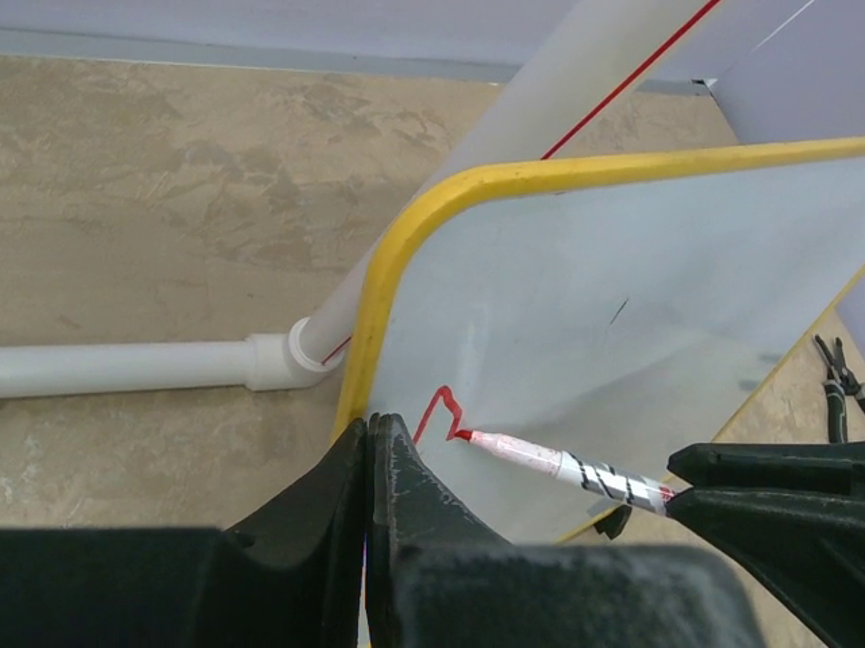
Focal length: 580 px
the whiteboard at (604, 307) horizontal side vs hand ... right
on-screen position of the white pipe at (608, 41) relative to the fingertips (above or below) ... above
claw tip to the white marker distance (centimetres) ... 7.8
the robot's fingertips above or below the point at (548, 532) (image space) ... above
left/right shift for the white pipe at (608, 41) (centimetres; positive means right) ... +5.5
